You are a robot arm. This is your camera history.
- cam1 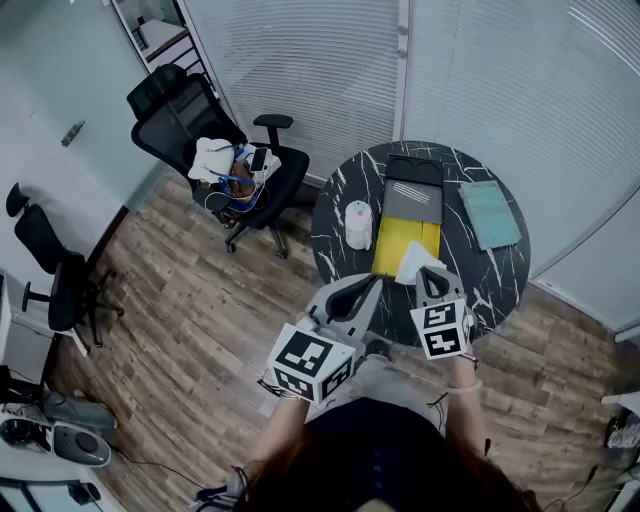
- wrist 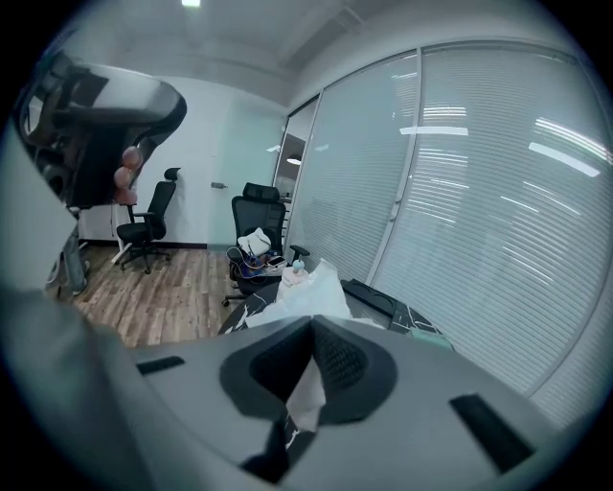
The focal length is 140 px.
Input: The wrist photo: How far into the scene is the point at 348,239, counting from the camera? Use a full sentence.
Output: The camera depth at the point at 348,239 is 3.1 feet.
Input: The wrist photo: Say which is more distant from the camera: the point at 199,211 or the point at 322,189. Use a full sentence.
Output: Of the two, the point at 199,211 and the point at 322,189, the farther is the point at 199,211.
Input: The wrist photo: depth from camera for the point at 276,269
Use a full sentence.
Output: By my estimate, the point at 276,269 is 3.5 feet from the camera.
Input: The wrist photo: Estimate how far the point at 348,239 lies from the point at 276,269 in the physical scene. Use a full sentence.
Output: Taking depth into account, the point at 276,269 and the point at 348,239 are 1.9 feet apart.
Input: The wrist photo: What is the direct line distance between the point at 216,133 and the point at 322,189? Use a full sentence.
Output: The real-world distance between the point at 216,133 and the point at 322,189 is approximately 6.0 feet.
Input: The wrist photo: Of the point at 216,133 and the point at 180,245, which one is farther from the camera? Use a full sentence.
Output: Of the point at 180,245 and the point at 216,133, the one sitting further away is the point at 180,245.
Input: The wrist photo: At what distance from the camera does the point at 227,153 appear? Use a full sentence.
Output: The depth of the point at 227,153 is 5.6 feet.
